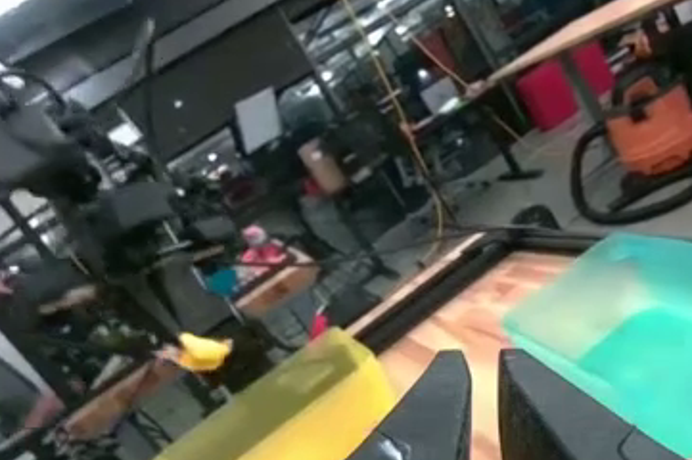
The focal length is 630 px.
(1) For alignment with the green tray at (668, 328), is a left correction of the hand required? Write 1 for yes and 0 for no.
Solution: 0
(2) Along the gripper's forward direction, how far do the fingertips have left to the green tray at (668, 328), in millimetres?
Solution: about 335 mm
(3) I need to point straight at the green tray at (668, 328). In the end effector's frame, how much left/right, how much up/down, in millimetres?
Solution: right 164 mm, down 145 mm
